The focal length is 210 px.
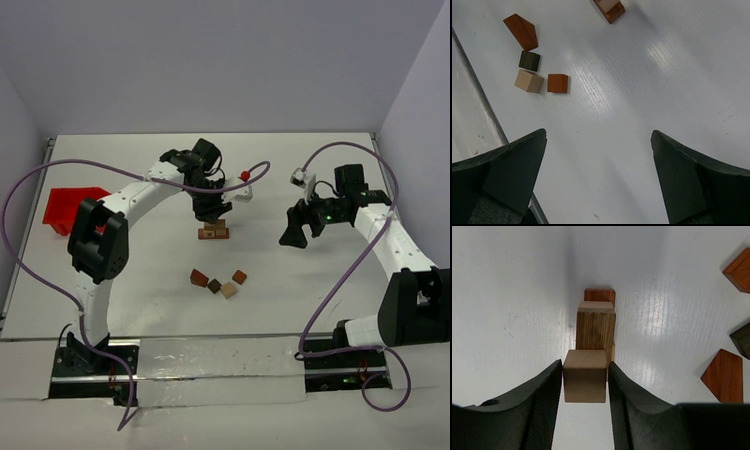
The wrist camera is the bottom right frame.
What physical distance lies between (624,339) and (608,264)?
7.9 centimetres

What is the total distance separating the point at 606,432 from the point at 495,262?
0.241 meters

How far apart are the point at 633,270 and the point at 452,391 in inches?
10.22

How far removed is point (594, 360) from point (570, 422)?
159 mm

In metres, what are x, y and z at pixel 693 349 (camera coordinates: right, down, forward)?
(0.103, 0.013, 0.232)

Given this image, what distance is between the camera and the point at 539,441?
85mm

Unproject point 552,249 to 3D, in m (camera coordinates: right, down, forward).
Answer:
(-0.046, -0.084, 0.193)

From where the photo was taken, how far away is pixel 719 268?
20.1 cm

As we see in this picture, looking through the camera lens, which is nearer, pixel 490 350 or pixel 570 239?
pixel 570 239

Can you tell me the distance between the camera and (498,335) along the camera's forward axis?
8.80 inches

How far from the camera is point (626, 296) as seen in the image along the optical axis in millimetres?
210

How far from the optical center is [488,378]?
9.58 inches

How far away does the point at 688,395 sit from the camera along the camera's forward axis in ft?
0.833

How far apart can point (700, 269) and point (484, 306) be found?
220 millimetres

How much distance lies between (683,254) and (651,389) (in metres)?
0.151

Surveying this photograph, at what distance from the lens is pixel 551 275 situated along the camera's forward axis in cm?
20.1

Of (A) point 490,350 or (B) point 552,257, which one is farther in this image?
(A) point 490,350

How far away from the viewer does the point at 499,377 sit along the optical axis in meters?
0.243

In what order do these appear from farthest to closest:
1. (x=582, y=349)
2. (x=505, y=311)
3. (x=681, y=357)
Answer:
1. (x=681, y=357)
2. (x=505, y=311)
3. (x=582, y=349)

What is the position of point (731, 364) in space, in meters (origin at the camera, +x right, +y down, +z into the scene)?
(0.141, 0.029, 0.227)

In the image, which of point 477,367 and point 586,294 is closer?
point 586,294

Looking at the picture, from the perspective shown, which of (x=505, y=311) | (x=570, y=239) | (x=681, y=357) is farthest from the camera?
(x=681, y=357)

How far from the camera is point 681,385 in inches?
9.80
